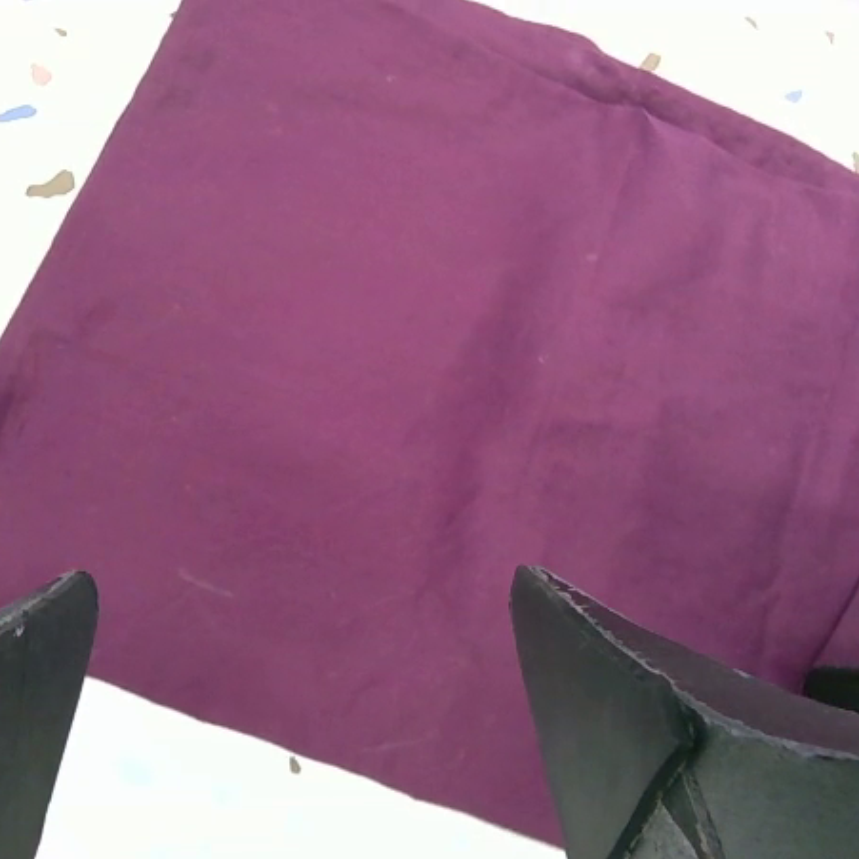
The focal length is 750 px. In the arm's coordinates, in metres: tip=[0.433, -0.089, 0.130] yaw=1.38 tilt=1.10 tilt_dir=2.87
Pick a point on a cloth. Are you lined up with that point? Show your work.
Cloth: at (416, 301)
Where the gripper would land if lowered vertically: (271, 612)
Offset right in the picture ~ 0.054 m
Offset up in the picture ~ 0.119 m
Picture right, in the arm's axes = (cos(yaw), sin(yaw)) = (cos(1.38), sin(1.38)) = (0.190, 0.982)
Picture up, in the arm's axes = (-sin(yaw), cos(yaw)) = (-0.982, 0.190)
Move = offset right * picture right + offset up * picture up = 0.054 * (0.190, 0.982) + 0.119 * (-0.982, 0.190) = (-0.107, 0.076) m
Target = tip + move = (0.433, -0.089) + (-0.107, 0.076) = (0.326, -0.013) m
Length of the move = sqrt((-0.107)**2 + 0.076**2) = 0.131 m
Lined up (within 0.02 m)? 0.131 >= 0.02, so no
